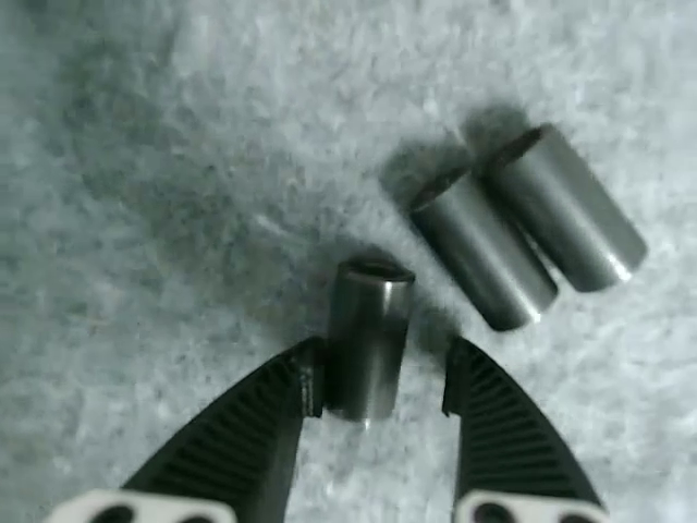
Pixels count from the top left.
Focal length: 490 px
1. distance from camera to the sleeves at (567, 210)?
0.100 metres
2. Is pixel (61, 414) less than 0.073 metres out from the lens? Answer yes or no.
no
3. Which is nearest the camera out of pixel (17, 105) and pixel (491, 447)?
pixel (491, 447)
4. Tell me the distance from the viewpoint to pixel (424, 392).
0.125 metres
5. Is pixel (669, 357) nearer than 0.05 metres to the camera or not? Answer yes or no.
no
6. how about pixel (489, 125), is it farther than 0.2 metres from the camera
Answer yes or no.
no
